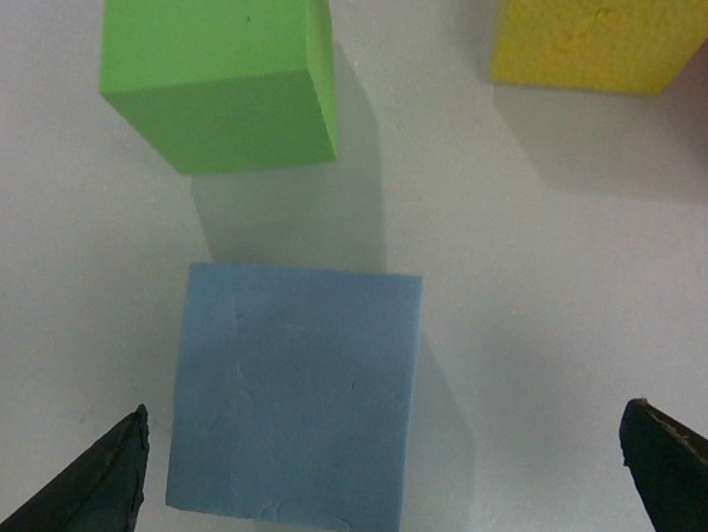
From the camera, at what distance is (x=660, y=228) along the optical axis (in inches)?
7.97

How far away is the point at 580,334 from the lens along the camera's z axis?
19.6cm

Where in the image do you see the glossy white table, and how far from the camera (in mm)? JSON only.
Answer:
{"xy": [0, 300], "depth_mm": 215}

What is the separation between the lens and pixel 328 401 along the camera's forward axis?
13.0 cm

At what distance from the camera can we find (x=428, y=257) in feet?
0.676

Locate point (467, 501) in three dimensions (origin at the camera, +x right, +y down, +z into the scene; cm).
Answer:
(3.8, 7.8, 18.7)

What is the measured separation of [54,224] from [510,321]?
0.179 m

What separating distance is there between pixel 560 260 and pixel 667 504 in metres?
0.121

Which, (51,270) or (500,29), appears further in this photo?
(51,270)

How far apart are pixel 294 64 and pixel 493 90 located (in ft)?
0.308

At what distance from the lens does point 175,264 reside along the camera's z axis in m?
0.213

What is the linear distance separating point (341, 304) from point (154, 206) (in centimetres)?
11.7

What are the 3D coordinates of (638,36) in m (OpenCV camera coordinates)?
(0.086, -0.070, 0.181)

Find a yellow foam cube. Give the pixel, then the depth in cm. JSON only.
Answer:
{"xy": [613, 7], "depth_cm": 17.2}

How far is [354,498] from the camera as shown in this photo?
0.125 meters

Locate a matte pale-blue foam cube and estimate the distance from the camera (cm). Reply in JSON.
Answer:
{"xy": [292, 392], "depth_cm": 13.1}

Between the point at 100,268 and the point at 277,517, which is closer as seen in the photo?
the point at 277,517

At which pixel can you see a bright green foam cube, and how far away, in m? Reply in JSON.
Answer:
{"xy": [221, 50], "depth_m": 0.158}

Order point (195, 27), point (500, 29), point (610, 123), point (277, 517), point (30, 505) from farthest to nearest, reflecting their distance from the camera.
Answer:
point (610, 123)
point (500, 29)
point (195, 27)
point (277, 517)
point (30, 505)

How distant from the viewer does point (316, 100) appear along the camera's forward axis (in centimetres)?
17.2

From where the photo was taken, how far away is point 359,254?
8.20 inches
